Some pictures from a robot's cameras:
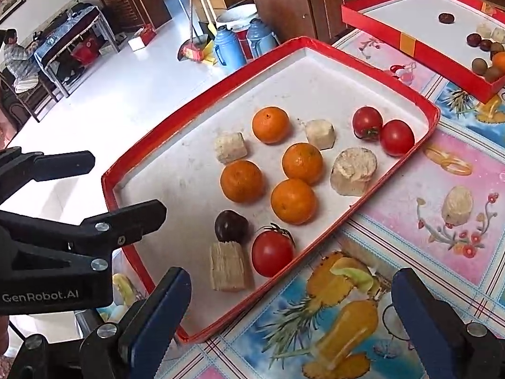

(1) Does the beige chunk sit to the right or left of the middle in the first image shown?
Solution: Right.
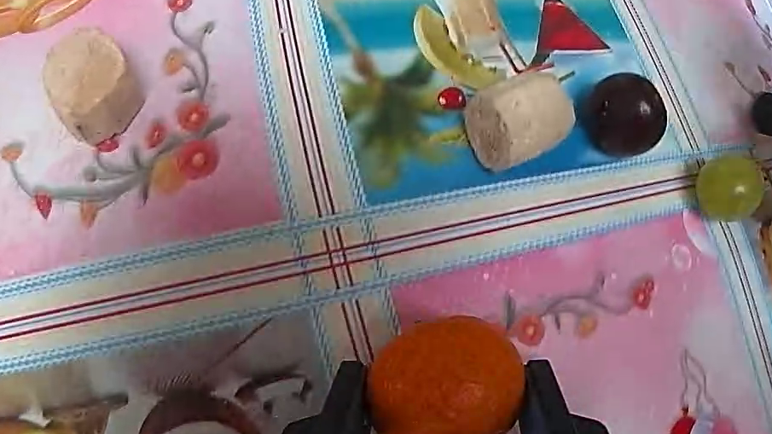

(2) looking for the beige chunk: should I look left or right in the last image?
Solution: Right.
